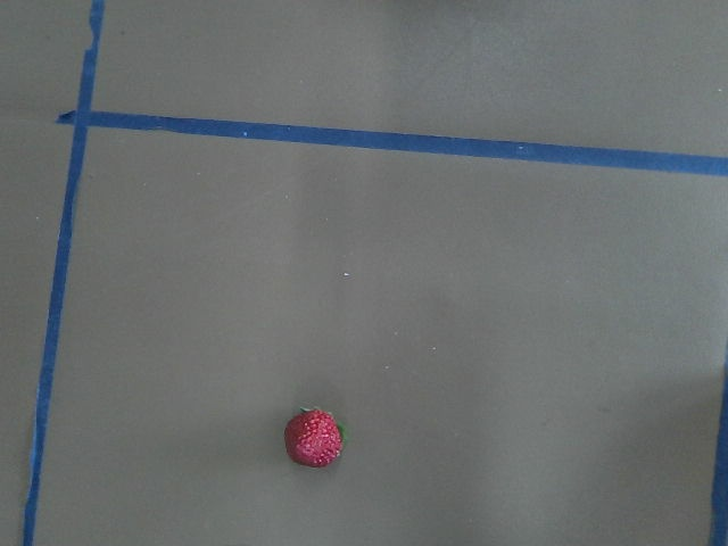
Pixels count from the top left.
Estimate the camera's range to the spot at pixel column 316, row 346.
Looks like 31.3 cm.

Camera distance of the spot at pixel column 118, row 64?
34.1 cm or so.

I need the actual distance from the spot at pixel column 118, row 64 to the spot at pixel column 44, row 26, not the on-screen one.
Around 6.3 cm.

